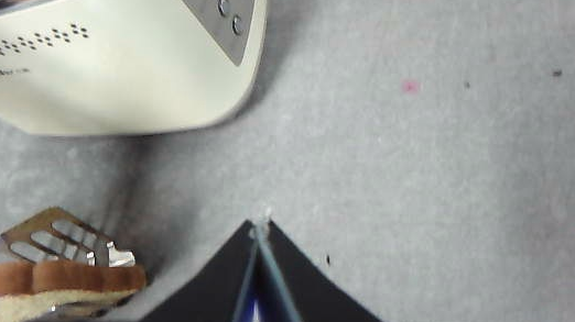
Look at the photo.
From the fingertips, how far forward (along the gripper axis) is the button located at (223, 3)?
roughly 22.9 cm
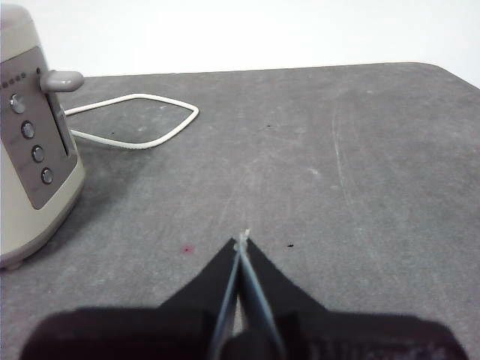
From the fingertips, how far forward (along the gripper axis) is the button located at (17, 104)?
roughly 13.3 cm
